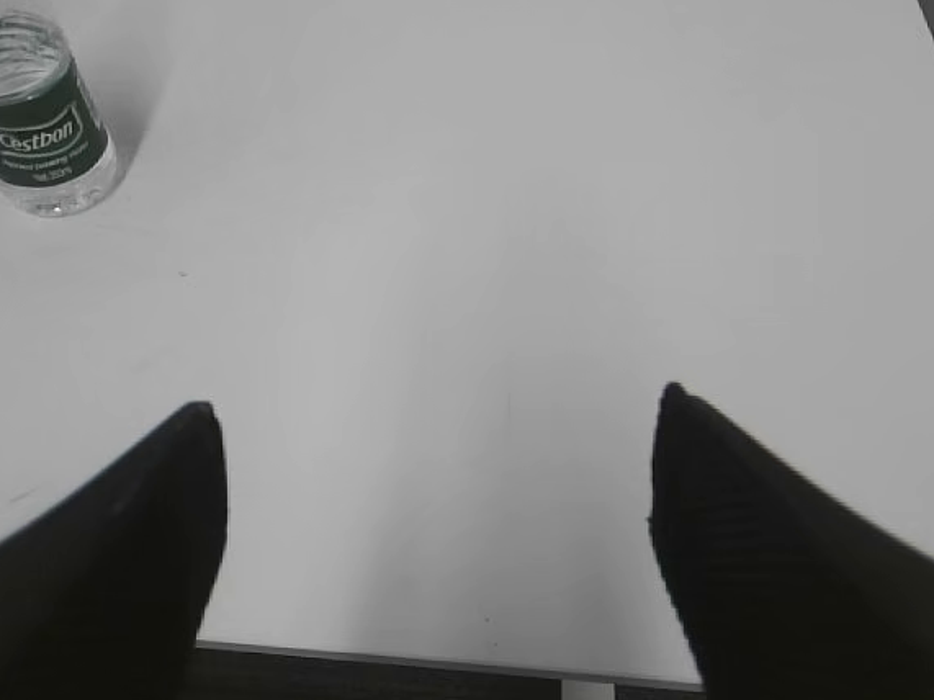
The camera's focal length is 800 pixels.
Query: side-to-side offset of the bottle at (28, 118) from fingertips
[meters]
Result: Left by 0.178 m
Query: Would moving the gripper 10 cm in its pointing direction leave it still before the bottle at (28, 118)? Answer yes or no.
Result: Yes
